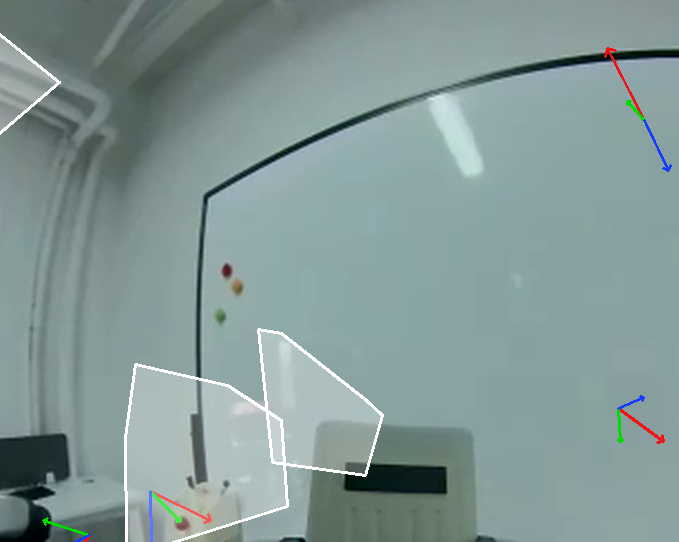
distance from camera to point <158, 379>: 147.6 centimeters
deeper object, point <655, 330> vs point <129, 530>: Point <129, 530>
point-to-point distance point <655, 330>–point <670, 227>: 15.0 centimeters
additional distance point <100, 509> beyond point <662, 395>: 73.7 centimeters
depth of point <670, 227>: 33.5 centimeters
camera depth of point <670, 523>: 21.0 centimeters
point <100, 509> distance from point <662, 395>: 178.3 centimeters
